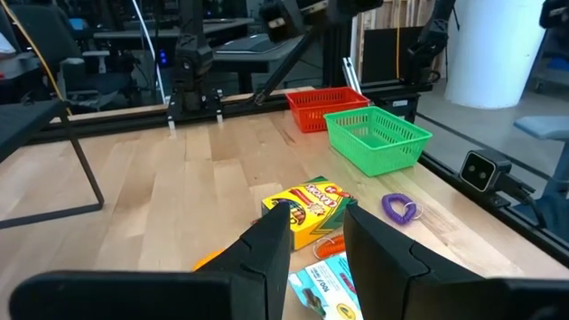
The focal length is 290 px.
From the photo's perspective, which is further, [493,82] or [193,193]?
[493,82]

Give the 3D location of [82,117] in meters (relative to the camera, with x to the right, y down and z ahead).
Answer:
(-0.502, -0.107, 0.726)

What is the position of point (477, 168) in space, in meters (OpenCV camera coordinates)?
(0.256, 0.011, 0.383)

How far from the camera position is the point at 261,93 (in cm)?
71.8

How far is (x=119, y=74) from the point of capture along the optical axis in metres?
2.646

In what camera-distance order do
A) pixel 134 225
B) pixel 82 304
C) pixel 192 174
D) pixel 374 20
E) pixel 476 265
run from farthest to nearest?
pixel 374 20 → pixel 192 174 → pixel 134 225 → pixel 476 265 → pixel 82 304

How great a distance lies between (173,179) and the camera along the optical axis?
48.0 cm

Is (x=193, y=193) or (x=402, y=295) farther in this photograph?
(x=193, y=193)

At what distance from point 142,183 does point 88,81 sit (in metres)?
2.453

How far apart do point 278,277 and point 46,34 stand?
9.535ft

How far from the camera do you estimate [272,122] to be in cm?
67.4

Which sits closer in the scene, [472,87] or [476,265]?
[476,265]

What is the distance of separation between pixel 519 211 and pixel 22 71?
2.415 meters

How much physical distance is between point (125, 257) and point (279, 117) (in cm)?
45.8

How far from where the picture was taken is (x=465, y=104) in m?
2.805

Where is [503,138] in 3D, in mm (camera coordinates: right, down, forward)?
(1705, -165, 2241)

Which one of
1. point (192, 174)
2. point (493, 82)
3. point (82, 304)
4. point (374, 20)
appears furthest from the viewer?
point (374, 20)

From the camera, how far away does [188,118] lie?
675 millimetres

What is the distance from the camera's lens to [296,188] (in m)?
0.388

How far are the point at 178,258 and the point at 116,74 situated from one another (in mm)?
2829

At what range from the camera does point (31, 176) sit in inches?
19.84

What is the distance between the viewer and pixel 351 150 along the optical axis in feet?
1.588

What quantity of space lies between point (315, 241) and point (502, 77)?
3007 mm
